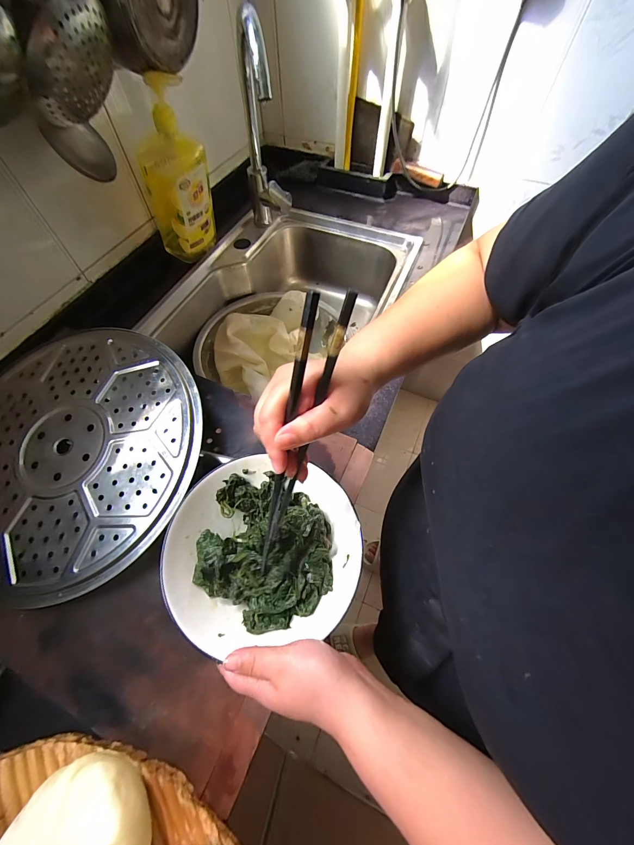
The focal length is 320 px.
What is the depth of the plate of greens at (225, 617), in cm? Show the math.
Edges: (260, 454), (260, 647)
True span ≈ 20.1 cm
Apparent span = 647 − 454 = 193 px
Depth = focal length × true span ÷ apparent span = 320 × 20.1 ÷ 193 = 33.3 cm
